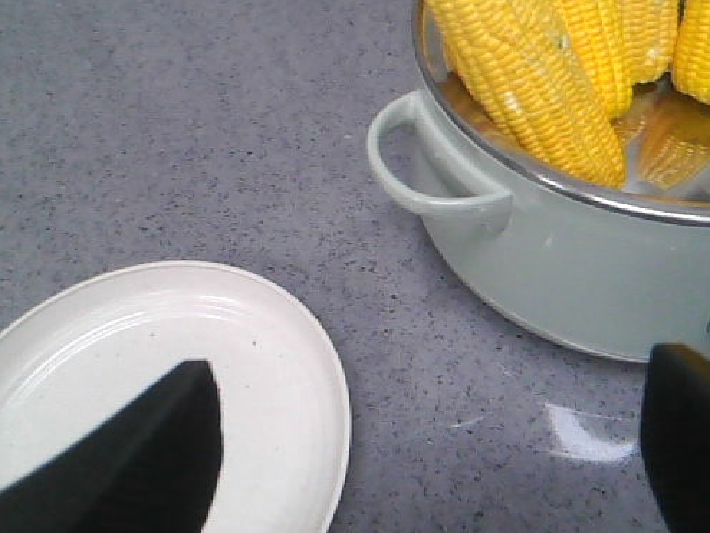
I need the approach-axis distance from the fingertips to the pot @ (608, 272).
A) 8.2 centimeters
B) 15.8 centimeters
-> B) 15.8 centimeters
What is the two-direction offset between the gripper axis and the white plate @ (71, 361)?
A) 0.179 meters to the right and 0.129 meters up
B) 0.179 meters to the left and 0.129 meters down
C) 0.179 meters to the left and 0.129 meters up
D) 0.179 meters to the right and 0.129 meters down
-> B) 0.179 meters to the left and 0.129 meters down
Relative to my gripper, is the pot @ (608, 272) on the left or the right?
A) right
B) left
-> A) right
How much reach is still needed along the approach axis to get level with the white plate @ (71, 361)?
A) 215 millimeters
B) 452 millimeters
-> A) 215 millimeters
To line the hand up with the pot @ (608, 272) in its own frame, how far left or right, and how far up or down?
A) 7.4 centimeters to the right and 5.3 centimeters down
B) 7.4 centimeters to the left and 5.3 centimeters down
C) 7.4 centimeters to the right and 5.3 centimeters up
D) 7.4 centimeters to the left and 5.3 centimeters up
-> A) 7.4 centimeters to the right and 5.3 centimeters down
